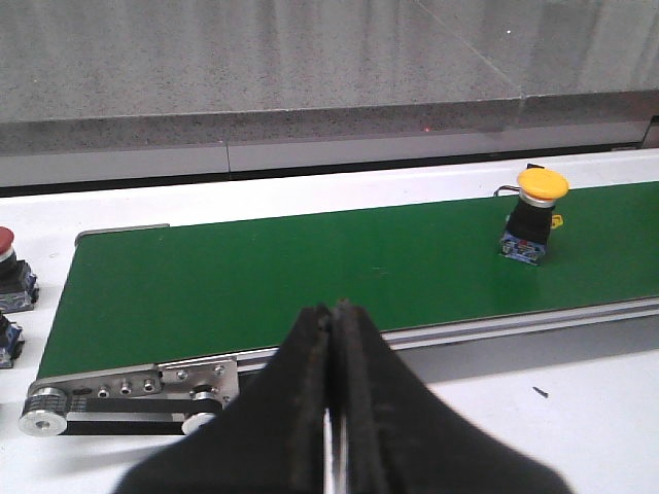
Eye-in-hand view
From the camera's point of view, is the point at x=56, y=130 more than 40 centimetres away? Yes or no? yes
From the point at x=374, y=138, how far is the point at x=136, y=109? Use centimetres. 28.5 centimetres
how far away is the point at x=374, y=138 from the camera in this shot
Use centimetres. 64.6 centimetres
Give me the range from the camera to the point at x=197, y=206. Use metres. 0.593 metres
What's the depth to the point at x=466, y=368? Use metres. 0.427 metres
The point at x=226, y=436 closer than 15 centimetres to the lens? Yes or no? yes
